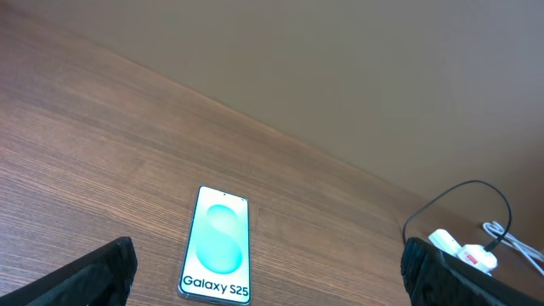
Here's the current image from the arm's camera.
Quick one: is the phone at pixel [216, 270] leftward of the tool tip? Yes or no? Yes
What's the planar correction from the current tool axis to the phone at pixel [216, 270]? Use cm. It's 5.5 cm to the left and 15.0 cm down in the gripper's frame.
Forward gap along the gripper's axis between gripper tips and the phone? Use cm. The phone: 12.1 cm.
